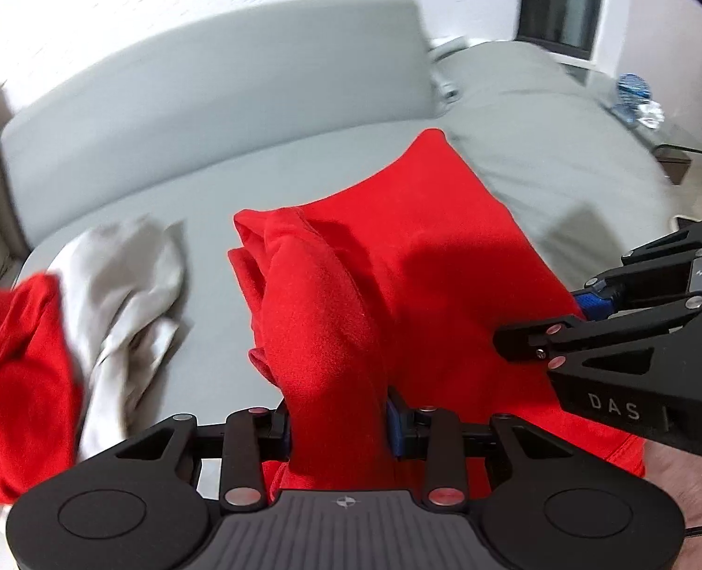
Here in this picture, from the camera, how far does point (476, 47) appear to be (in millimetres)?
550

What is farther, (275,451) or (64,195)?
(64,195)

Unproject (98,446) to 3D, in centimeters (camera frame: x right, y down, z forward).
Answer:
(-19.3, 12.0, 19.3)

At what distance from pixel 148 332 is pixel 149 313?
0.019 m

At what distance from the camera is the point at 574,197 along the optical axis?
377 mm

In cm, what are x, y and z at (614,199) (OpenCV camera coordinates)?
(33.9, -11.7, 34.4)

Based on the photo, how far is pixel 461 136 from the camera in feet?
1.692

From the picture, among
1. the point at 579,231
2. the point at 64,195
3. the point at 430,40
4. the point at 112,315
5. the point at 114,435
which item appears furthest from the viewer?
the point at 430,40

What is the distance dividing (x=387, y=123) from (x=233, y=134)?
0.274m

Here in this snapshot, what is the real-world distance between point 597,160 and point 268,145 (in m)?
0.538

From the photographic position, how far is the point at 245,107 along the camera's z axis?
540 millimetres

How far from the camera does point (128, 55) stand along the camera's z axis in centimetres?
42.8

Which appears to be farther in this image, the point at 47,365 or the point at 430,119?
the point at 430,119

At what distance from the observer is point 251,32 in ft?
1.556

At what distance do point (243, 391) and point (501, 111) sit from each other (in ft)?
1.772

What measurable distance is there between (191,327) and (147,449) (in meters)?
0.268

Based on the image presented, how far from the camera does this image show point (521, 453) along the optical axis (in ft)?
0.224

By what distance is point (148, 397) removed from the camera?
26.5 cm

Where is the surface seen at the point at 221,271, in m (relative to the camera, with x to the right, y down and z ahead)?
(-0.141, -0.016, 0.365)

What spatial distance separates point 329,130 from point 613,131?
499 mm

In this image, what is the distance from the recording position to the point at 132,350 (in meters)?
0.274

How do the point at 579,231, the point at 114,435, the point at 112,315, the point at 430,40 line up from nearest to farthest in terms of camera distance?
the point at 114,435 < the point at 112,315 < the point at 579,231 < the point at 430,40

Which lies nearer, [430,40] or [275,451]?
[275,451]
